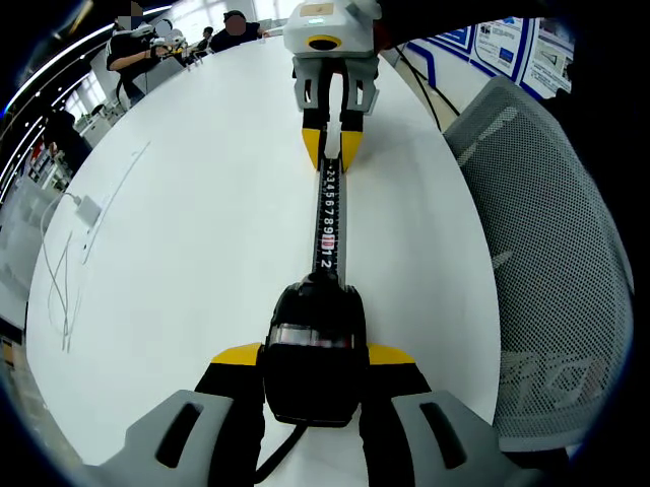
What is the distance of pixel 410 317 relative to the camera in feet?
0.53

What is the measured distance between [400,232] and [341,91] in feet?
1.03

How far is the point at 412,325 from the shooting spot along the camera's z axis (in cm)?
15.8

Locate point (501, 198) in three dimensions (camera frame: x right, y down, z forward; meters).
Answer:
(0.217, -0.058, 0.185)

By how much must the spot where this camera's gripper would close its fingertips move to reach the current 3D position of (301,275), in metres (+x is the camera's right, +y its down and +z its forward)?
(-0.020, -0.034, 0.065)

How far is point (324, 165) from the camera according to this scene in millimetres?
228

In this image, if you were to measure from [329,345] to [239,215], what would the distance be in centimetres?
17.6

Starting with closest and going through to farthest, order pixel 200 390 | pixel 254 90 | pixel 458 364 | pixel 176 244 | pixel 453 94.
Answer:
pixel 200 390
pixel 458 364
pixel 176 244
pixel 254 90
pixel 453 94

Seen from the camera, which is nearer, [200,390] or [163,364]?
[200,390]

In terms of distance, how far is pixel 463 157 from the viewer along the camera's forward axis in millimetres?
238

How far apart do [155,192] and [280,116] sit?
0.753 feet

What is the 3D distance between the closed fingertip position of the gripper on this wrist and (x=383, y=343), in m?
0.07

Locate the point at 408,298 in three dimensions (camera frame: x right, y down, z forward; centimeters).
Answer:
(7.5, 4.4, 16.7)

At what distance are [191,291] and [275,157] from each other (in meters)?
0.18

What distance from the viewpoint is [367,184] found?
0.732ft

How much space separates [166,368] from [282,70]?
655mm

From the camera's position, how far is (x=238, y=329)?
159mm

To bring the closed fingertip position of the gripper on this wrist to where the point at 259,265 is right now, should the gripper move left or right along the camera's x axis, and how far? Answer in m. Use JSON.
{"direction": "left", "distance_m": 0.058}

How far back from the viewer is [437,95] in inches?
75.75

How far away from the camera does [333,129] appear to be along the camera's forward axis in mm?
270

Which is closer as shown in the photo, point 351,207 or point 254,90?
point 351,207

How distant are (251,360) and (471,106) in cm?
38.5

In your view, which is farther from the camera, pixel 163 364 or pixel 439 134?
pixel 439 134

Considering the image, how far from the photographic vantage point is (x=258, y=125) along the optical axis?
0.29 m

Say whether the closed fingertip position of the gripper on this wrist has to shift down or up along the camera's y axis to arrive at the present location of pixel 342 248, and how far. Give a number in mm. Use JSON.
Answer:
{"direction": "up", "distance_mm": 58}

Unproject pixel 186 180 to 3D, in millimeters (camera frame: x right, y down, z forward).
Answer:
(-185, -93, 246)

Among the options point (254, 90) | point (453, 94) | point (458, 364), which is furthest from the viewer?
point (453, 94)
